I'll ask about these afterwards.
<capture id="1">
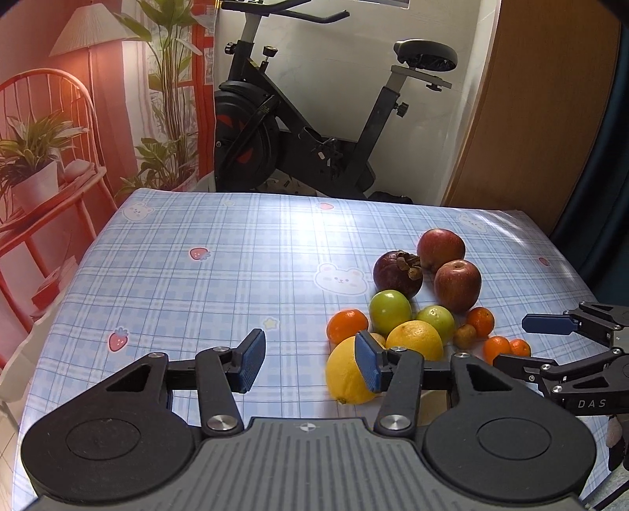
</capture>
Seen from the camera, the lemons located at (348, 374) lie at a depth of 22.7 cm.
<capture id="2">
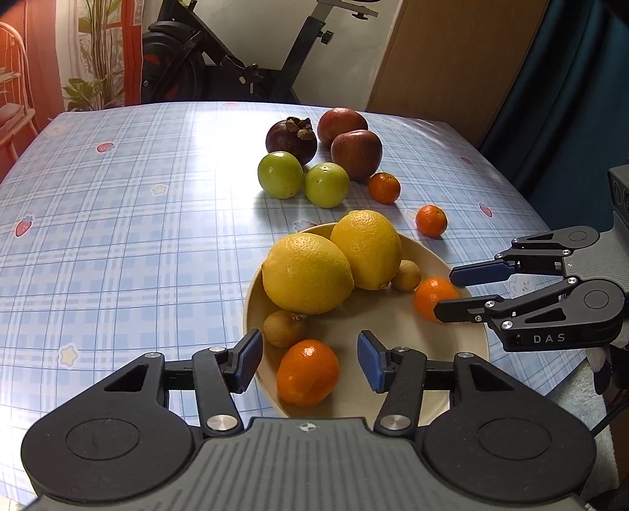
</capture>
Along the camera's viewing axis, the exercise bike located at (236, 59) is 74.5 cm out.
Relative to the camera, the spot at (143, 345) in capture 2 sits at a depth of 18.2 cm.
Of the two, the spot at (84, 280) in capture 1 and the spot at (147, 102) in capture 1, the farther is the spot at (147, 102) in capture 1.
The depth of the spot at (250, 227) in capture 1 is 42.8 cm.
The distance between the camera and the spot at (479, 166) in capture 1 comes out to 58.3 cm.
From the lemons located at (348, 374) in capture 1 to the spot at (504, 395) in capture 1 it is 17.6 cm.
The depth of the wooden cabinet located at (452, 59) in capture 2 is 49.5 cm.
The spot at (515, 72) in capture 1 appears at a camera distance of 40.4 cm.
